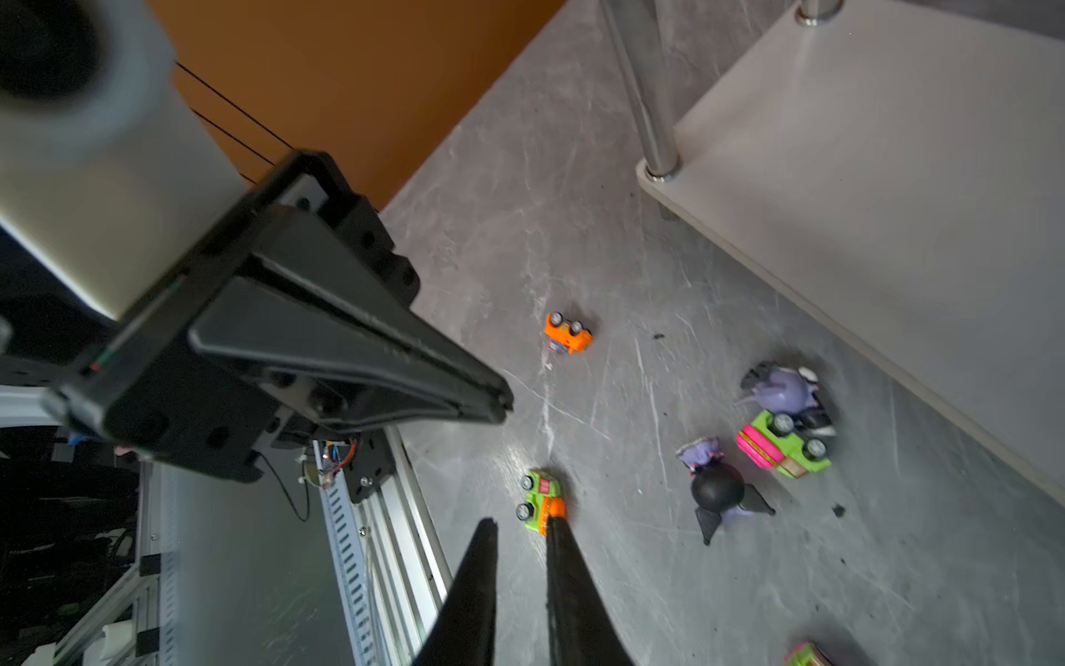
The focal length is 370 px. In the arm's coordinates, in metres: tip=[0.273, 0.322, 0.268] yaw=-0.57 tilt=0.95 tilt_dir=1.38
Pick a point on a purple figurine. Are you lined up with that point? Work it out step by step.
Purple figurine: pixel (781, 389)
Spot straight below the gripper: (662, 499)
Offset right in the picture ≈ 0.094 m
Offset up in the picture ≈ 0.066 m
Picture right, in the arm's axes = (cos(yaw), sin(yaw)) = (cos(-0.57), sin(-0.57)) = (0.842, -0.540)
Picture up, in the arm's axes = (-sin(yaw), cos(yaw)) = (0.540, 0.842)
Move = offset right × picture right + offset up × picture up = 0.094 × (0.842, -0.540) + 0.066 × (0.540, 0.842) = (0.115, 0.005) m
Goal = tip + move = (0.273, 0.322) + (0.115, 0.005) = (0.388, 0.327) m
Length of the move = √(0.115² + 0.005²) = 0.115 m
Lined up (within 0.02 m)? 0.115 ≥ 0.02, so no
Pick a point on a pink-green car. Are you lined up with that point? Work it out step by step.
Pink-green car: pixel (784, 444)
Spot straight below the gripper: (662, 499)
Offset right in the picture ≈ 0.090 m
Offset up in the picture ≈ 0.034 m
Picture right, in the arm's axes = (cos(yaw), sin(yaw)) = (cos(-0.57), sin(-0.57)) = (0.842, -0.540)
Picture up, in the arm's axes = (-sin(yaw), cos(yaw)) = (0.540, 0.842)
Move = offset right × picture right + offset up × picture up = 0.090 × (0.842, -0.540) + 0.034 × (0.540, 0.842) = (0.094, -0.020) m
Goal = tip + move = (0.273, 0.322) + (0.094, -0.020) = (0.367, 0.302) m
Length of the move = √(0.094² + (-0.020)²) = 0.096 m
Lined up (within 0.02 m)? 0.096 ≥ 0.02, so no
